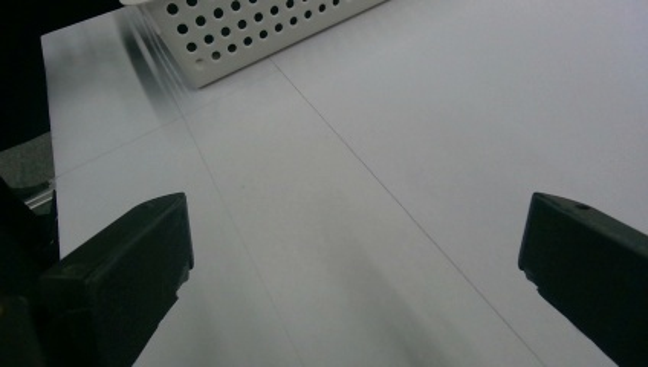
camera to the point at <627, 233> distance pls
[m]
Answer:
0.07
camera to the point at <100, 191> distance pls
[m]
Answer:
0.24
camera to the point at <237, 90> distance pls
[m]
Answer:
0.28
